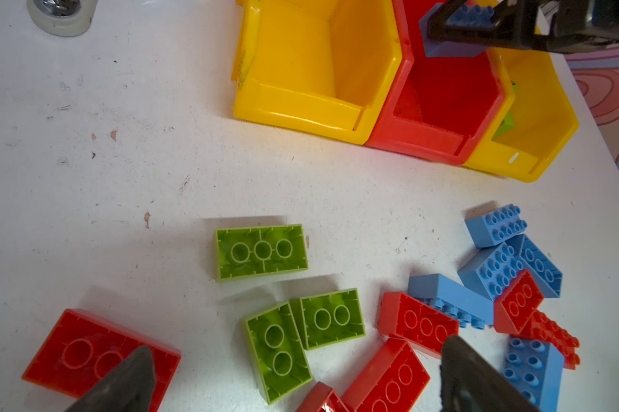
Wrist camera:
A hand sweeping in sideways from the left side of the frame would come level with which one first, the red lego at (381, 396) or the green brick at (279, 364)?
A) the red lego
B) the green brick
B
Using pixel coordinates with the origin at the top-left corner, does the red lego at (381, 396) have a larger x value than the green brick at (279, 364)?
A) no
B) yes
B
